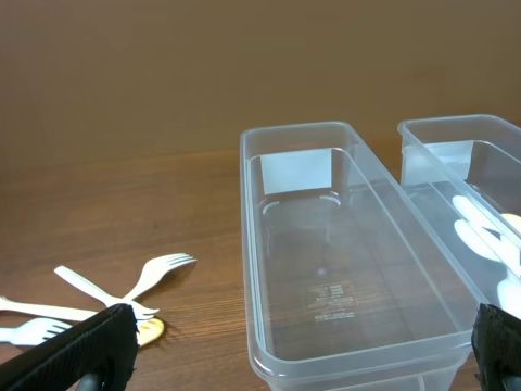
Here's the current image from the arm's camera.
How far the fingers are from the white fork seen at 39,329? (in metres) Tell me briefly.
Answer:
About 0.304 meters from the white fork seen at 39,329.
